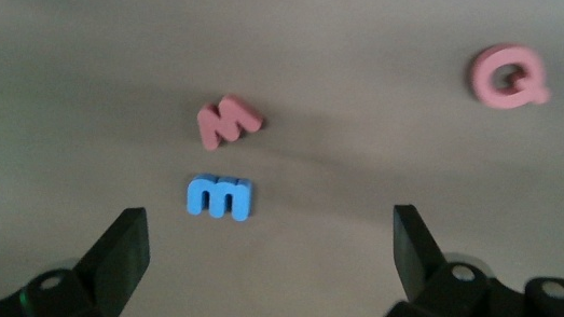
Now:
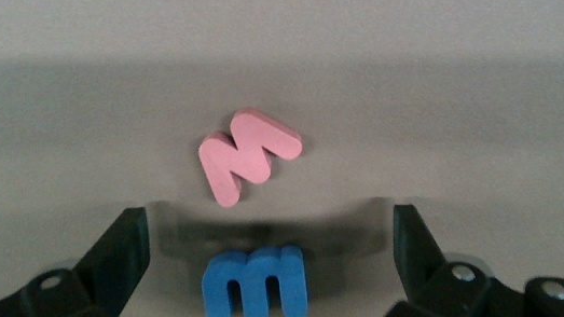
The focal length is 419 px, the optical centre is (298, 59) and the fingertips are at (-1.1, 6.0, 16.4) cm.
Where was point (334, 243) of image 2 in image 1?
[273, 181]
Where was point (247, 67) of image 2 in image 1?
[236, 70]
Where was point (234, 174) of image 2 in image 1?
[216, 132]
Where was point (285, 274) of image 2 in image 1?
[237, 194]
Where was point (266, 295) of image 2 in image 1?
[224, 204]
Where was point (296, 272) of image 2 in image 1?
[244, 194]
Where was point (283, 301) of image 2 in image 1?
[233, 209]
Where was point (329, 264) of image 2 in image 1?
[267, 193]
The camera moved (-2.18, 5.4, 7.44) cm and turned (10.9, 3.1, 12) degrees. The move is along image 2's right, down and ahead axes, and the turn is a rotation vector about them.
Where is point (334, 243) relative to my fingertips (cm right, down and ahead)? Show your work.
Same point in image 1: (273, 181)
Lens distortion: small
Without the rotation = (273, 181) rotated by (-10.9, -3.1, -12) degrees = (284, 279)
Disparity in x = 284 − 334 = -50 px
Pixels from centre = 284 − 298 = -14 px
Depth = (focal length × move right − pixels from centre × move ahead) / disparity = (419 × (-2.18) − (-14) × 7.44) / (-50) = (-913.42 − (-104.16)) / (-50) = -809.26 / (-50) = 16.2 cm
Right of the camera = (x − centre x) × depth / focal length = (334 − 298) × 16.2 / 419 = 1.4 cm
Down from the camera = (y − centre y) × depth / focal length = (243 − 59) × 16.2 / 419 = 7.1 cm
Offset = (right, down, depth) − fingertips = (1.4, 7.1, 16.2) − (-1.1, 6.0, 16.4) = (2.5, 1.1, -0.2) cm
Is that point where the fingertips would close? maybe
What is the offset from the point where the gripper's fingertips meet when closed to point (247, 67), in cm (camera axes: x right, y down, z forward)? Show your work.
Same point in image 1: (236, 70)
Lens distortion: small
Without the rotation = (236, 70) rotated by (-10.9, -3.1, -12) degrees = (223, 167)
Disparity in y = 167 − 67 = 100 px
Pixels from centre = 167 − 59 = 108 px
Depth = (focal length × move down − pixels from centre × move ahead) / disparity = (419 × 5.4 − 108 × 7.44) / 100 = (2262.6 − 803.52) / 100 = 1459.08 / 100 = 14.6 cm
Right of the camera = (x − centre x) × depth / focal length = (247 − 298) × 14.6 / 419 = -1.8 cm
Down from the camera = (y − centre y) × depth / focal length = (67 − 59) × 14.6 / 419 = 0.3 cm
Offset = (right, down, depth) − fingertips = (-1.8, 0.3, 14.6) − (-1.1, 6.0, 16.4) = (-0.7, -5.7, -1.8) cm
Is that point where the fingertips would close? no
